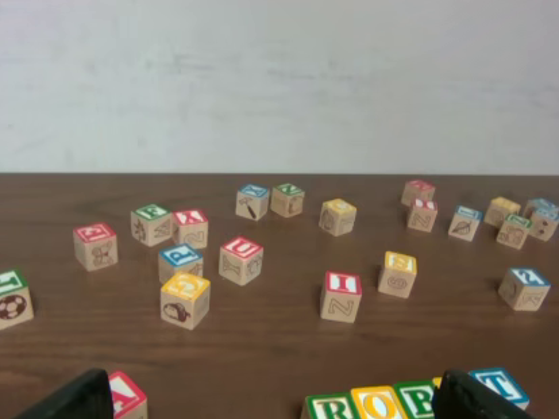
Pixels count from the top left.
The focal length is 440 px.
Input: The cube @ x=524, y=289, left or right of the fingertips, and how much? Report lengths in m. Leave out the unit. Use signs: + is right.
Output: 0.240
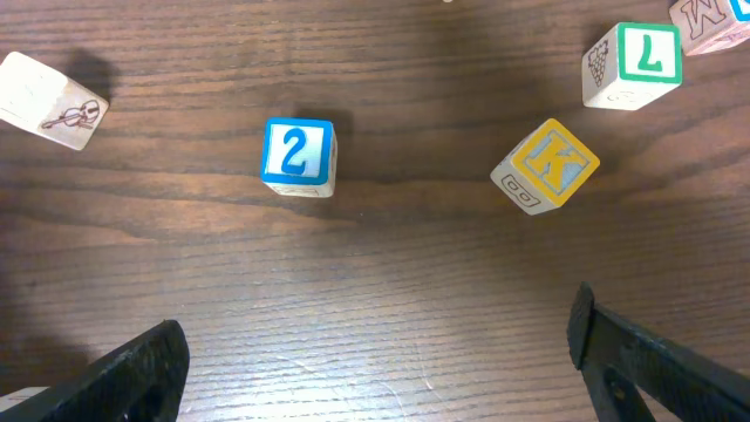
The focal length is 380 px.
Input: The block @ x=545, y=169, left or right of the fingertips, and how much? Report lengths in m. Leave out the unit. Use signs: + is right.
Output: 0.076
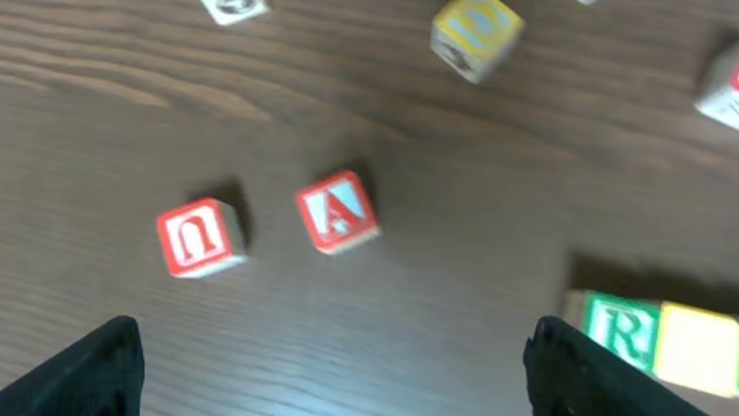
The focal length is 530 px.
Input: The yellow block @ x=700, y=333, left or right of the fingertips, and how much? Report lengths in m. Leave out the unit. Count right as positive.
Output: 0.153
